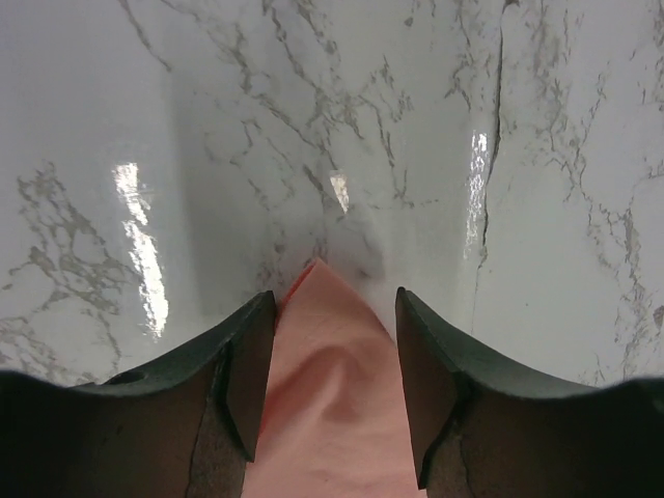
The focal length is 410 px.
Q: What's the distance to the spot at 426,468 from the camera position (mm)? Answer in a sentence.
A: The camera is separated from the spot at 426,468 by 96 millimeters.
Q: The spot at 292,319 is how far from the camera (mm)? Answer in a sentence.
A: In this image, the depth of the spot at 292,319 is roughly 152 millimeters.
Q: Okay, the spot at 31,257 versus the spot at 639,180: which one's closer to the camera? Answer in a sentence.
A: Comparing the spot at 31,257 with the spot at 639,180, the nearer to the camera is the spot at 31,257.
